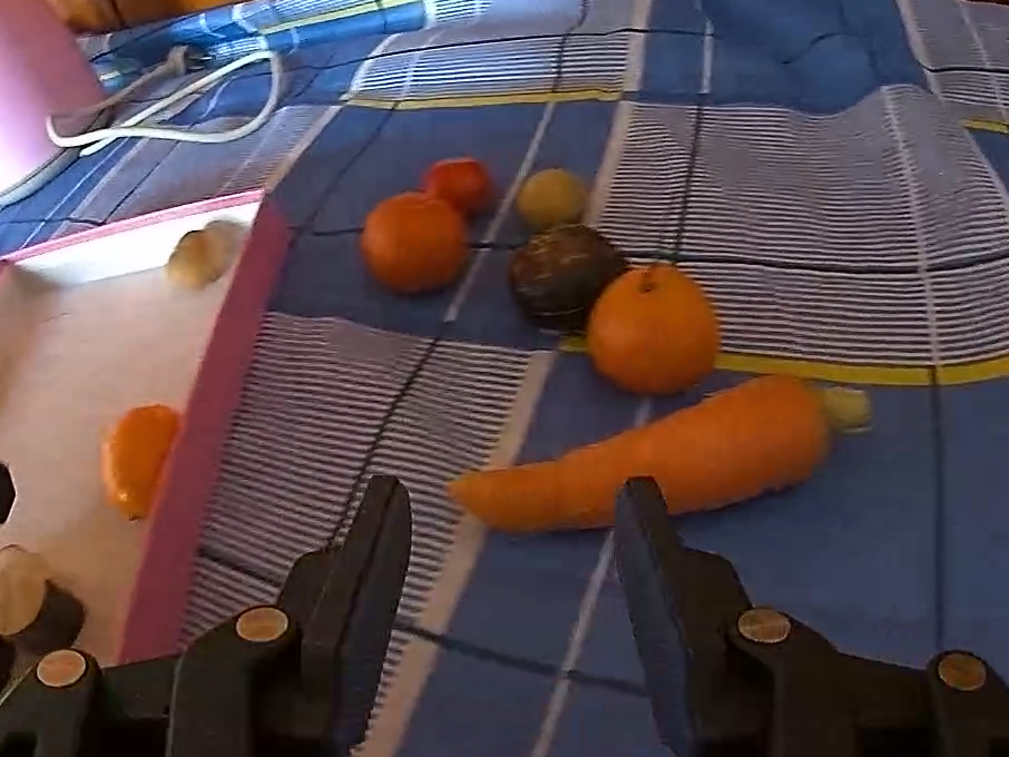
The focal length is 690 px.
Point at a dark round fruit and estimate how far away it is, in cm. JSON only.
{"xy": [566, 265], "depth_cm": 23.0}
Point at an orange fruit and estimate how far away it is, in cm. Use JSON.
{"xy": [411, 241], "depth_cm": 25.0}
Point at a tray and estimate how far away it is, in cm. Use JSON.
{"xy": [77, 331], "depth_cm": 29.3}
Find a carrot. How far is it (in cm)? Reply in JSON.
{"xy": [757, 436], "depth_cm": 16.4}
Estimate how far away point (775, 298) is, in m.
0.226
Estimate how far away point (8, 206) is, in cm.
45.7
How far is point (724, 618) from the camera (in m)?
0.077
